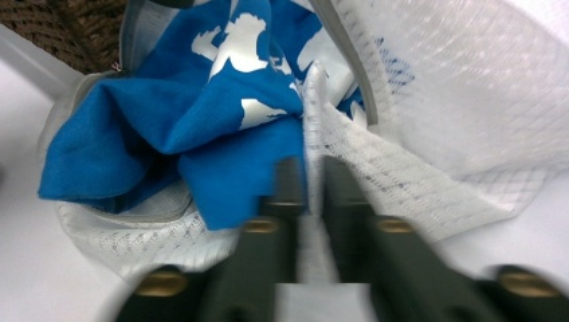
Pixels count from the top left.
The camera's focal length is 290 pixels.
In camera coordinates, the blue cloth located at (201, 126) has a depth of 3.7in.
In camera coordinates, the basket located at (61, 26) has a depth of 7.2in.
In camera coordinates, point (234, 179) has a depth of 3.9in.
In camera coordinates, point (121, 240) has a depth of 4.3in.
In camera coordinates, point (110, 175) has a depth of 3.8in.
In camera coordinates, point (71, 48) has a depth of 8.0in.
